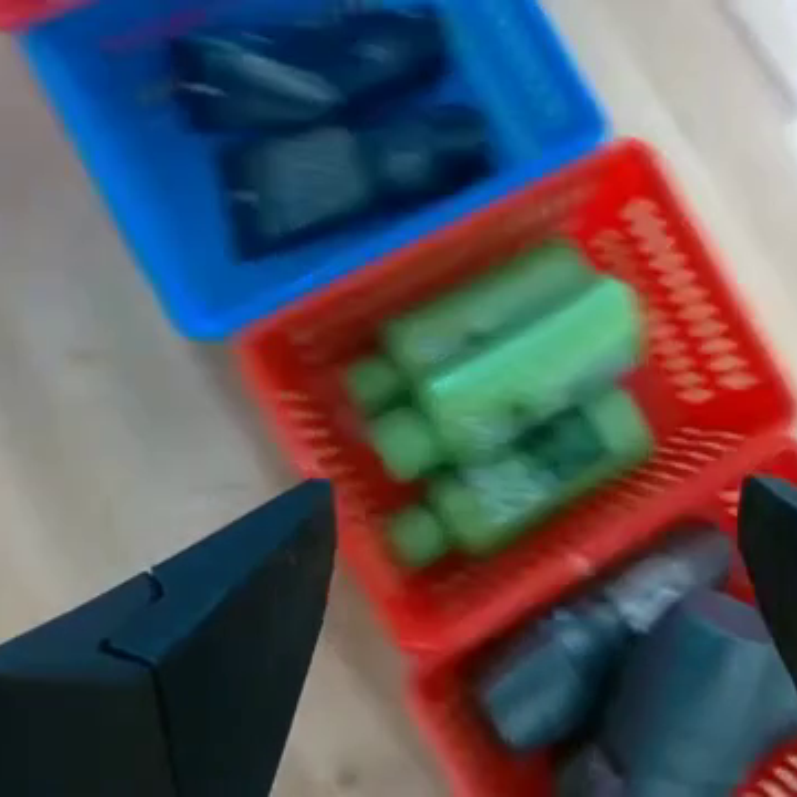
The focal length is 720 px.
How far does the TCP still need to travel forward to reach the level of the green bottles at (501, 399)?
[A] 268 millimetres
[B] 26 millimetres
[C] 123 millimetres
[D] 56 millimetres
[C]
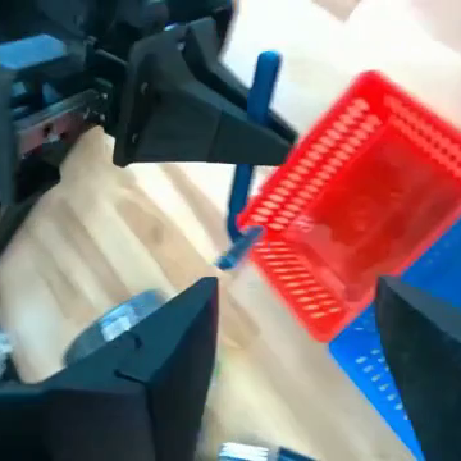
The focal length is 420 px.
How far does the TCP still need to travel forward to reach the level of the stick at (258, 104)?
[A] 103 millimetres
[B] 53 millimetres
[A]
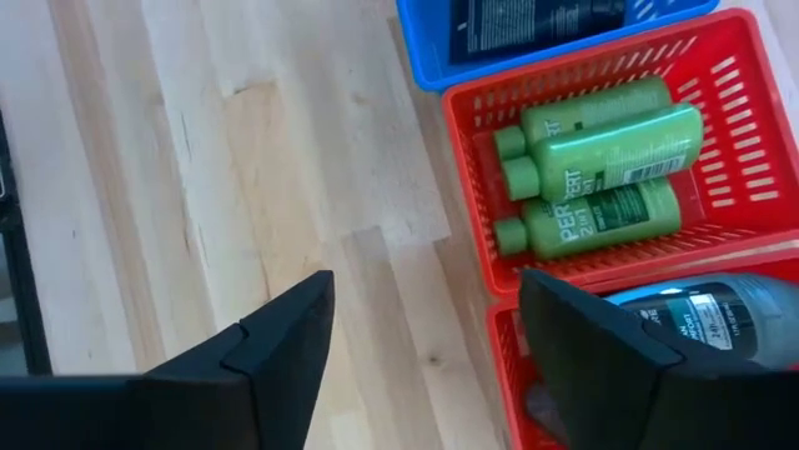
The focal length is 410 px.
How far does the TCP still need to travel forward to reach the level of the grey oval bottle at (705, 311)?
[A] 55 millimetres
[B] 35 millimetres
[A]
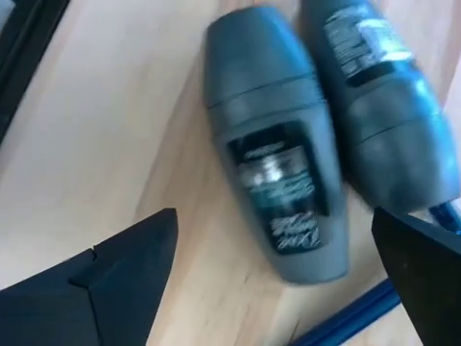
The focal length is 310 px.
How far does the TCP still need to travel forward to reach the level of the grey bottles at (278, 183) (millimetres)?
9 millimetres
